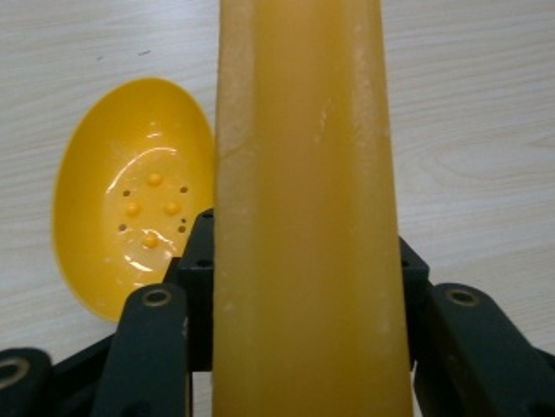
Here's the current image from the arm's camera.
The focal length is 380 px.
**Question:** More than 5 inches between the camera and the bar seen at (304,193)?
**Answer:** Nope.

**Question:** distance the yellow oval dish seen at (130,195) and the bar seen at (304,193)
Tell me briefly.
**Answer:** I'd say 6.3 inches.

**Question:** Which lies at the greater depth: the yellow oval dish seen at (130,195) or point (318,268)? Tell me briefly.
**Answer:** Looks like the yellow oval dish seen at (130,195).

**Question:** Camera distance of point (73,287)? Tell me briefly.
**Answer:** 6.1 inches.

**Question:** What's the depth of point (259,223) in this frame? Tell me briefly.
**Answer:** Depth: 2.7 inches.

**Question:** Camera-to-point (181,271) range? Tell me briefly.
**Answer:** It's roughly 3.2 inches from the lens.

